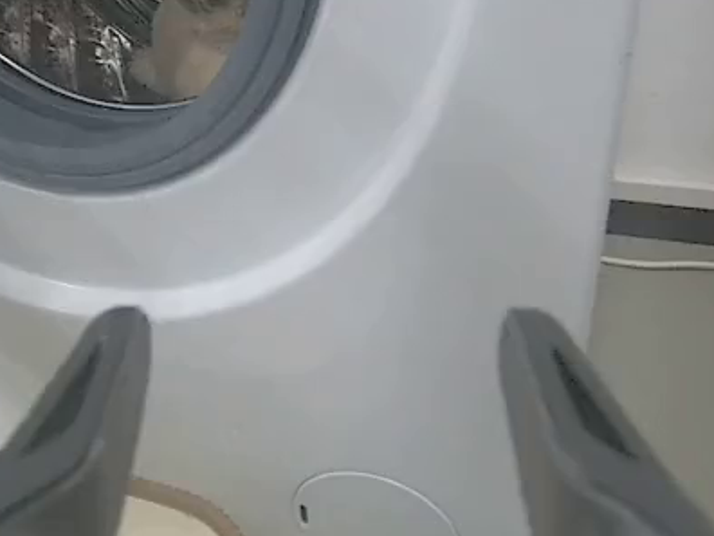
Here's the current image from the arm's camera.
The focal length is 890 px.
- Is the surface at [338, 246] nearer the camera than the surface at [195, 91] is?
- Yes
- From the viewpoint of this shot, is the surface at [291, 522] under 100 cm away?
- Yes
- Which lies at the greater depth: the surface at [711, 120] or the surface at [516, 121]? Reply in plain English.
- I think the surface at [711, 120].
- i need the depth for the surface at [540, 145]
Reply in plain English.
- About 39.1 cm from the camera.
